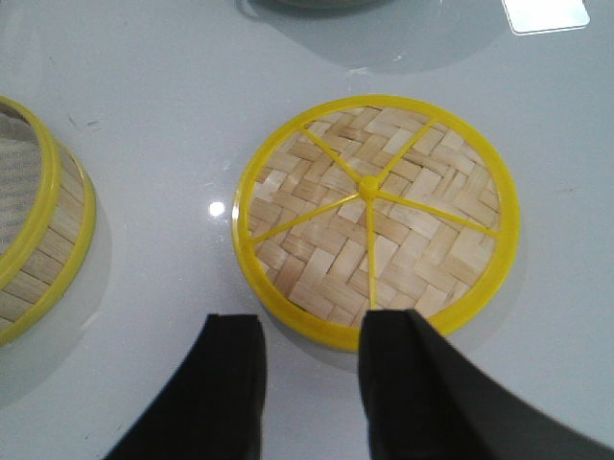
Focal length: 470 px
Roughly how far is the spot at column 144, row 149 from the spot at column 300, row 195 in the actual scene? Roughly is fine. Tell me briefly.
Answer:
Just about 17 centimeters.
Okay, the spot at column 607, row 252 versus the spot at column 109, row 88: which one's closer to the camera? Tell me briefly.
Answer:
Should be the spot at column 607, row 252.
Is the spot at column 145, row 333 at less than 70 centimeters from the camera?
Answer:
yes
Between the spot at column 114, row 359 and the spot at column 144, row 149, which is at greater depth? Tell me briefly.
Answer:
The spot at column 144, row 149, by depth.
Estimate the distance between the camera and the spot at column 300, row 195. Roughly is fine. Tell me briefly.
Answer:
I'd estimate 36 centimeters.
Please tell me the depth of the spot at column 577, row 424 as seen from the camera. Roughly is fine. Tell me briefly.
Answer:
That's 30 centimeters.
